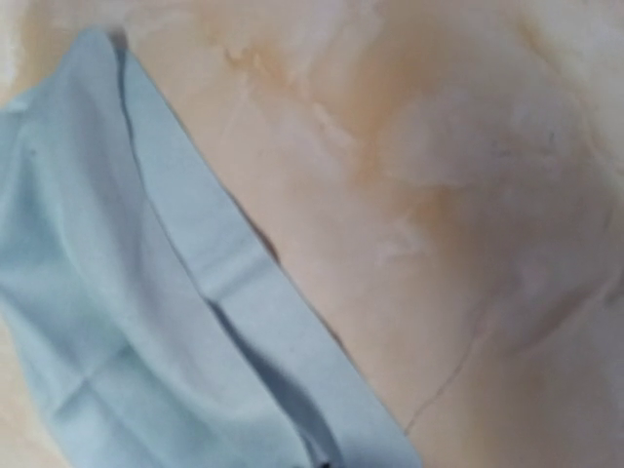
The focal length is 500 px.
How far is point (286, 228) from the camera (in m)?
0.110
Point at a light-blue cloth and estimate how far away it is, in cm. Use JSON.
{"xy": [172, 350], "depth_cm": 9.8}
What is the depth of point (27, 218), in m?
0.100
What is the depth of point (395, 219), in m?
0.112
